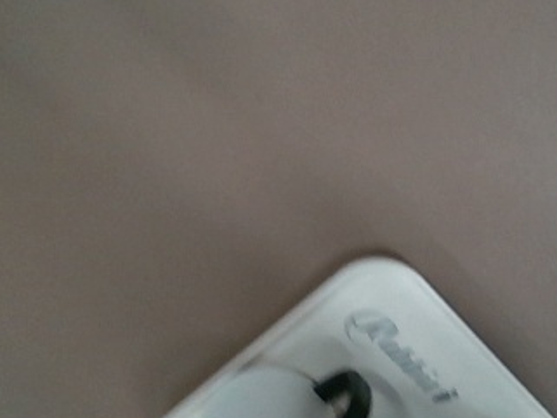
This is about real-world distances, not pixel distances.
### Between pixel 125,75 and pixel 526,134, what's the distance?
22.9 centimeters.

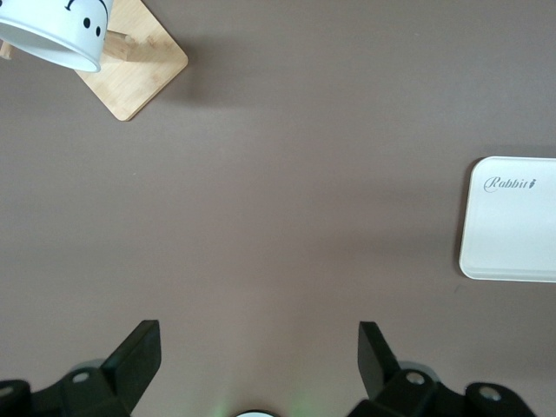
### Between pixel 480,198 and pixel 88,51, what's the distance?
61.0 centimeters.

